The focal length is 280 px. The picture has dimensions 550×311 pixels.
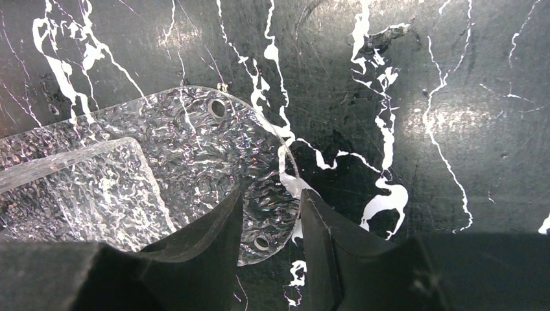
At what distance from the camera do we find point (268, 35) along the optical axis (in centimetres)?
12.9

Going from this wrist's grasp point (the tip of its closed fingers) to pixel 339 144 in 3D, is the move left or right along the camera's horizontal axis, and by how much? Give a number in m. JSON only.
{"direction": "right", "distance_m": 0.039}

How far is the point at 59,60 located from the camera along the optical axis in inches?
6.84

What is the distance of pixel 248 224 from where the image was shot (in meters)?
0.171

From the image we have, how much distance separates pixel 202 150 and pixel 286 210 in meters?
0.059

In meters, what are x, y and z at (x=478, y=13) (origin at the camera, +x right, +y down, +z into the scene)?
(0.075, -0.054, 0.103)

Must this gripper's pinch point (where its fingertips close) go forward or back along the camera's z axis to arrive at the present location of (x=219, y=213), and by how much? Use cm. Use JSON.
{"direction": "back", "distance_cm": 4.2}

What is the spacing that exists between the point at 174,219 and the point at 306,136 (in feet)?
0.365

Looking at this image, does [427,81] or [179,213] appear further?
[179,213]

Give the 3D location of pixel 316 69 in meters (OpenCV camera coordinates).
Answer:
(0.019, -0.041, 0.128)

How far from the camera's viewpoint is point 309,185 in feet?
0.494

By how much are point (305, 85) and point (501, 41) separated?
0.076m

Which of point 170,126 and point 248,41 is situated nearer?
point 248,41

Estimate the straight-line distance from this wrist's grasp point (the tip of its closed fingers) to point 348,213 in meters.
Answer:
0.048

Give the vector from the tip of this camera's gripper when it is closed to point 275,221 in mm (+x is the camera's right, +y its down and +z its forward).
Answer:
(8, 20, 16)

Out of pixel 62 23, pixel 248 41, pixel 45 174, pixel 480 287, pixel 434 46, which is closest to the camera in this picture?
pixel 480 287

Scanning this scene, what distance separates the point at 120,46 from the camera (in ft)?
0.512

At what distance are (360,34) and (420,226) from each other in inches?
3.79

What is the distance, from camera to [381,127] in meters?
0.129

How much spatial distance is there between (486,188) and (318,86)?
88 mm

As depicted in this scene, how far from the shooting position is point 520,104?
0.358 ft

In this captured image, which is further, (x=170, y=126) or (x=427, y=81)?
(x=170, y=126)

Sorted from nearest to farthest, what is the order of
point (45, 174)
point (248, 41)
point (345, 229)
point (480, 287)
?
point (480, 287) < point (345, 229) < point (248, 41) < point (45, 174)

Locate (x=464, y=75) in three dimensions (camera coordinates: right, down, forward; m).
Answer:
(0.076, -0.033, 0.111)

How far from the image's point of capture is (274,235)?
0.556 feet

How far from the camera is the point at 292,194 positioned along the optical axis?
0.155 meters

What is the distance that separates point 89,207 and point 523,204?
0.882ft
